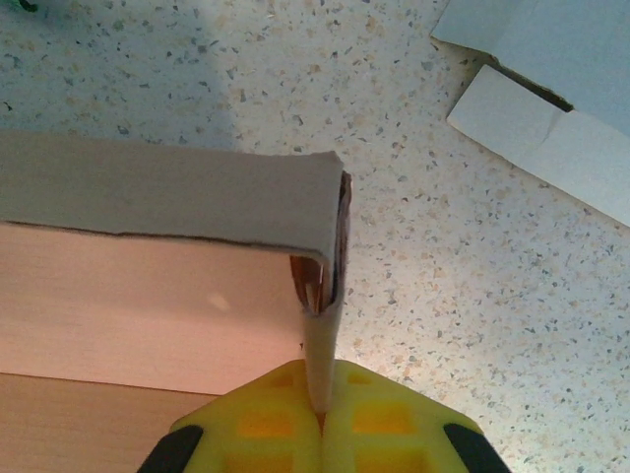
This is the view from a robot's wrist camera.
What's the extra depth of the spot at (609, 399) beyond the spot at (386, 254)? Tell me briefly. 24 mm behind.
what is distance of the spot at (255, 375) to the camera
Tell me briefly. About 147 mm.
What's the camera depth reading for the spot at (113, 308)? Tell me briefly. That's 135 mm.
